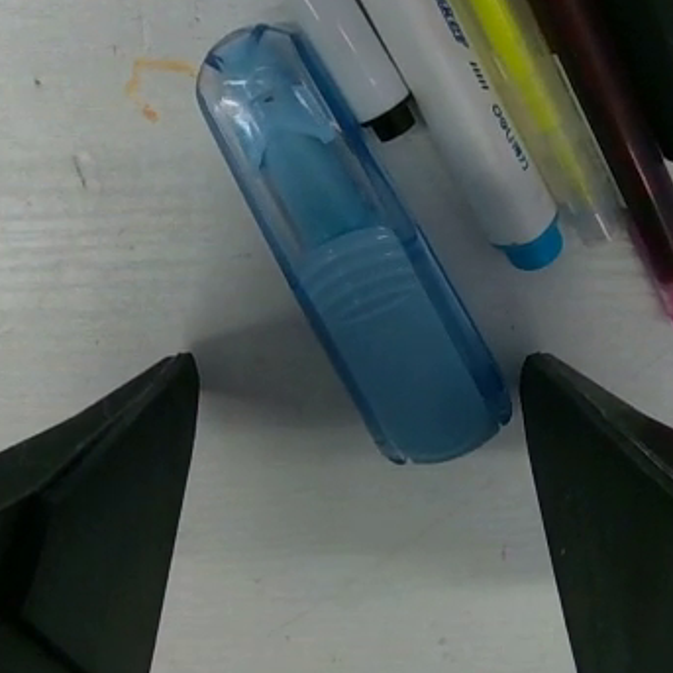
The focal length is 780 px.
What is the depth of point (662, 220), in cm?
12.8
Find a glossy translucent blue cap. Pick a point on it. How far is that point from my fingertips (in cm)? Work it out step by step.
Where the fingertips would meet: pixel (357, 335), depth ≈ 14.9 cm
Glossy translucent blue cap: pixel (409, 352), depth ≈ 13.2 cm
Forward = object depth - fingertip depth = 13.2 - 14.9 = -1.7 cm
Right of the fingertips ≈ 0.9 cm
Down from the fingertips ≈ 0.1 cm
Distance = sqrt(forward^2 + right^2 + down^2) = sqrt((-1.7)^2 + 0.9^2 + 0.1^2) = 1.9 cm
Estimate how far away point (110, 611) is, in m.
0.096
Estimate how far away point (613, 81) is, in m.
0.120
